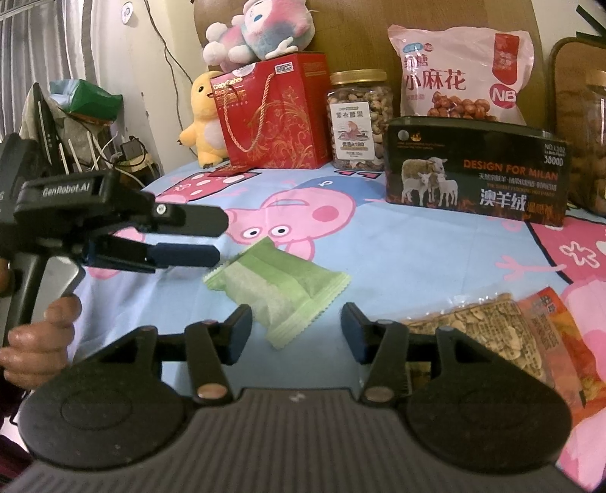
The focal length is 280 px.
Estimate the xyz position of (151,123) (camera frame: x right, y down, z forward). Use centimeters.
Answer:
(-40.9, -34.2, 68.3)

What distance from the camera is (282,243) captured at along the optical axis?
0.818 ft

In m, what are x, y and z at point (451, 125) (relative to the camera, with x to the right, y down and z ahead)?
(0.141, -0.106, 0.211)

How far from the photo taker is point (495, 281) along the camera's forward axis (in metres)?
0.153

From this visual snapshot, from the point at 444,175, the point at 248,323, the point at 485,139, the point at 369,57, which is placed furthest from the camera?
the point at 369,57

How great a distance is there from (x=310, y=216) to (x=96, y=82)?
108.3 cm

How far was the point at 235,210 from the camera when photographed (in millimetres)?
330

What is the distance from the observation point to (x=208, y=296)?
202 millimetres

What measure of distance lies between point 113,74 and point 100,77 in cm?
14.2

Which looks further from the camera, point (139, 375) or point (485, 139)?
point (485, 139)

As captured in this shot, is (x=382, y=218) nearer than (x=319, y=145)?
Yes

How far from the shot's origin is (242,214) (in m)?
0.321

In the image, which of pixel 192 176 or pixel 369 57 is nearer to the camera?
pixel 369 57

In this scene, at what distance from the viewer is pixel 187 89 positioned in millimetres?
711

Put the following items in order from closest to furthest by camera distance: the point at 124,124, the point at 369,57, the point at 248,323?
the point at 248,323, the point at 369,57, the point at 124,124

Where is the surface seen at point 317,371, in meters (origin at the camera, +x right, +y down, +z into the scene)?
(0.012, 0.065, 0.133)

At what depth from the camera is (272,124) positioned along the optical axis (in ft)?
1.450

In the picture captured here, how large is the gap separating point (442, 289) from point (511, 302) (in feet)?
0.163

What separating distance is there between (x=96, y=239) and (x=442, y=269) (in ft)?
0.800

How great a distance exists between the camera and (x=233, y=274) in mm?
182

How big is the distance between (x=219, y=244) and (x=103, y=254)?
0.113 m

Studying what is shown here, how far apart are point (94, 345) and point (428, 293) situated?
248 mm

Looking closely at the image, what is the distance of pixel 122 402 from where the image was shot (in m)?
0.046
